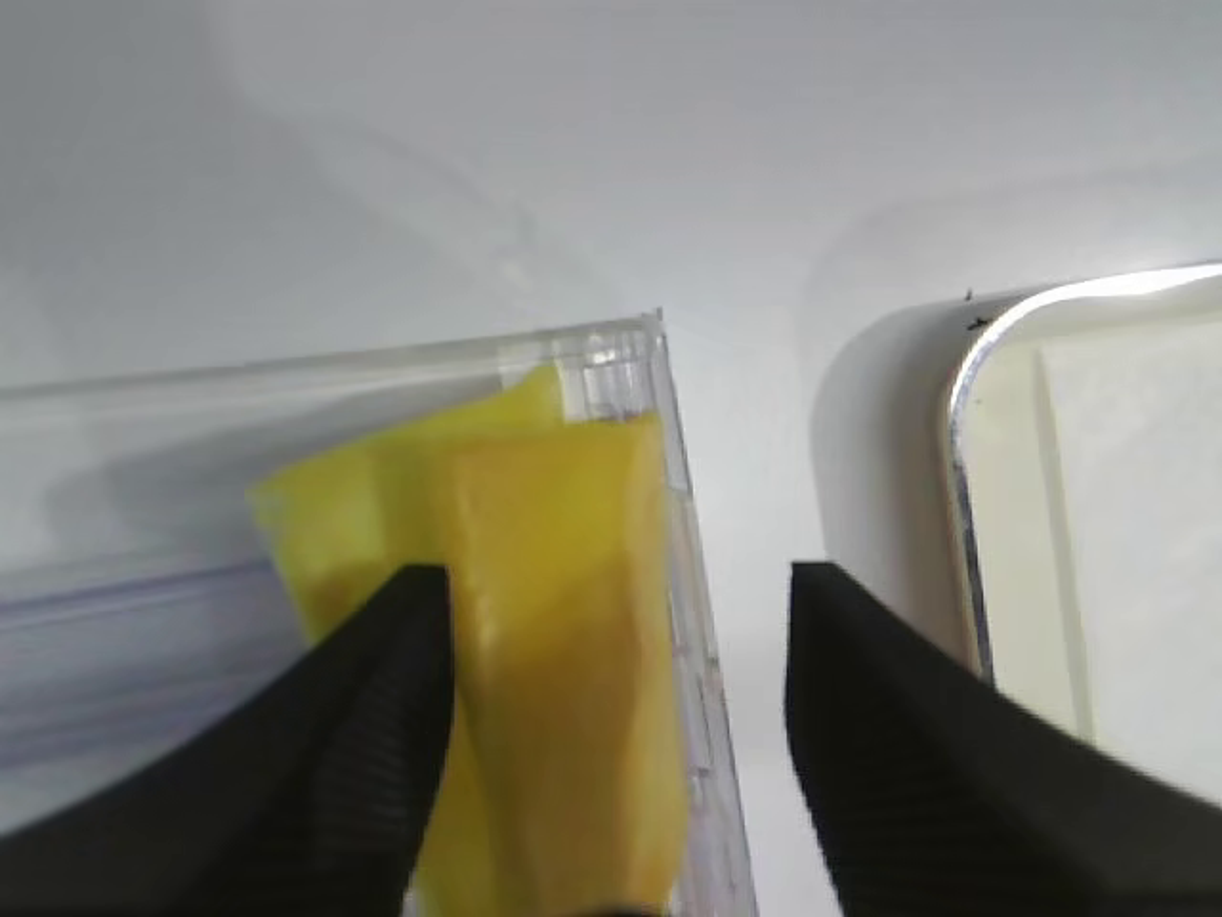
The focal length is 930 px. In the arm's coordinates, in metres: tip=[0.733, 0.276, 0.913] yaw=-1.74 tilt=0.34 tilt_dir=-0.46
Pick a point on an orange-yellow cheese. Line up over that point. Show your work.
Orange-yellow cheese: at (556, 575)
Going straight down, the gripper lands at: (615, 617)
Error right in the image ≈ -0.008 m
Error up in the image ≈ 0.006 m
Image right, in the arm's axes = (cos(yaw), sin(yaw)) = (cos(-1.74), sin(-1.74)) = (-0.168, -0.986)
Image up, in the arm's axes = (-sin(yaw), cos(yaw)) = (0.986, -0.168)
Move = error right × image right + error up × image up = -0.008 × (-0.168, -0.986) + 0.006 × (0.986, -0.168) = (0.007, 0.007) m
Target = tip + move = (0.733, 0.276) + (0.007, 0.007) = (0.740, 0.283) m
Length of the move = √(0.007² + 0.007²) = 0.010 m
Lined up before moving (within 0.02 m)? 0.010 < 0.02, so yes
